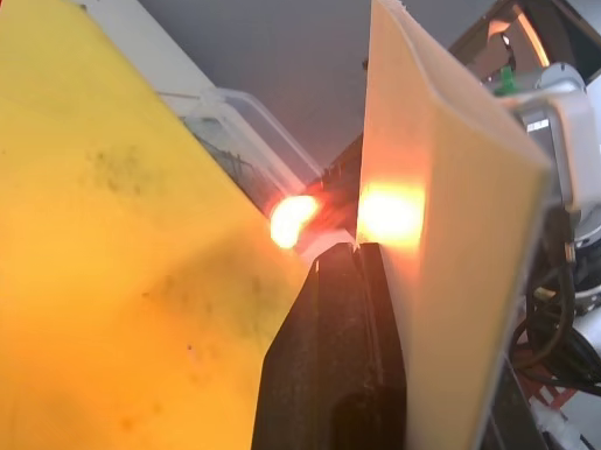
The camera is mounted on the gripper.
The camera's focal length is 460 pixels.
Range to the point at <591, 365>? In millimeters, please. 329 millimeters, roughly.
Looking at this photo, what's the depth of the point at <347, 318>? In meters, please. I'd say 0.066 meters.
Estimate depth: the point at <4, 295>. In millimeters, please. Maybe 213 millimeters.
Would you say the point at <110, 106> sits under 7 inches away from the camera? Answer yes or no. No.
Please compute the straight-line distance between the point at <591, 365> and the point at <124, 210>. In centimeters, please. It comes to 35.2 centimeters.
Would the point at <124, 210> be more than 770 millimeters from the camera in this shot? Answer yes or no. No.
